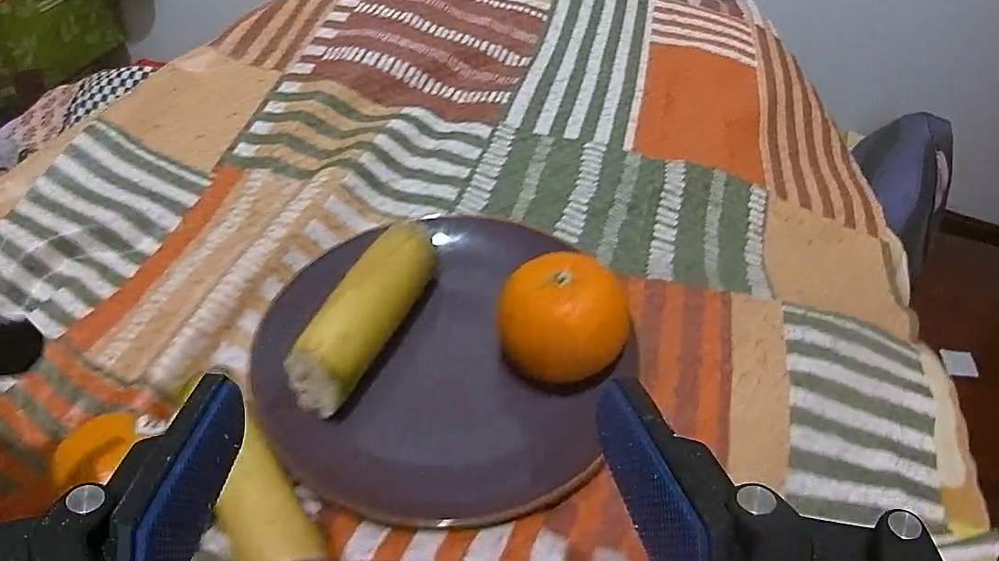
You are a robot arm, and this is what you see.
Operator: If a bug swapped left and right in a detector, which object would it wrongly call the left one, the yellow cut banana-like fruit at [366, 320] or the orange at [562, 317]?
Robot: The orange
Operator: Is the yellow cut banana-like fruit at [366, 320] the wrong answer to 'which is more to the left in this image, the yellow cut banana-like fruit at [366, 320] or the orange at [562, 317]?'
Robot: No
